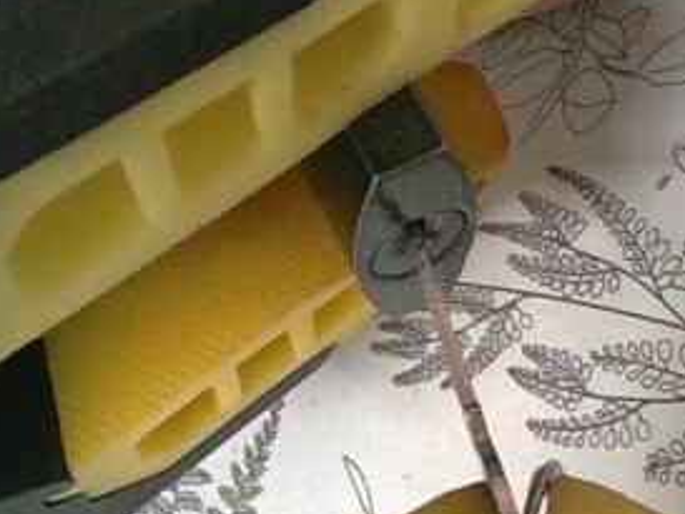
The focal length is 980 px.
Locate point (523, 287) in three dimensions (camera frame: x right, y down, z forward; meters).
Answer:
(0.025, 0.004, 0.135)

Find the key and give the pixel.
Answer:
(457, 382)

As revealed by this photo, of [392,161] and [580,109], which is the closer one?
[392,161]

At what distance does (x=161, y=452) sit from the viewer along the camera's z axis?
0.11 m

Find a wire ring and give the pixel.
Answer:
(540, 490)

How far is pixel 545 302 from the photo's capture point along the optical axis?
132 millimetres

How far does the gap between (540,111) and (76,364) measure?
0.240ft

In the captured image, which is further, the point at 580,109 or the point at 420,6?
the point at 580,109

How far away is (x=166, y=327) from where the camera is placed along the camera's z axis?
0.10m

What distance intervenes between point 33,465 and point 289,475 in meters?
0.06

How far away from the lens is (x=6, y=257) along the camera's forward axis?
0.07 m

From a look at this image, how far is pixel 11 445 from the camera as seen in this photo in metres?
0.10

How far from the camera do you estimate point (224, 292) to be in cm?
10.5

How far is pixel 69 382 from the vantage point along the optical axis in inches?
4.05

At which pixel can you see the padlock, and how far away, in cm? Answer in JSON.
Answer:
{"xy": [415, 236], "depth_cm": 9.9}

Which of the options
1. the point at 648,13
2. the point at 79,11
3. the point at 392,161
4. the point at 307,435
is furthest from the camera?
the point at 307,435

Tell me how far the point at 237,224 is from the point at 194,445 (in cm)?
2.9

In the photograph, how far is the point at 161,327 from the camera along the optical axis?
0.10m

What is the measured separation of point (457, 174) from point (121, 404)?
4.0cm

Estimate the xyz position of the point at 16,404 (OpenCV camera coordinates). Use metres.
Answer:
(-0.031, 0.014, 0.102)
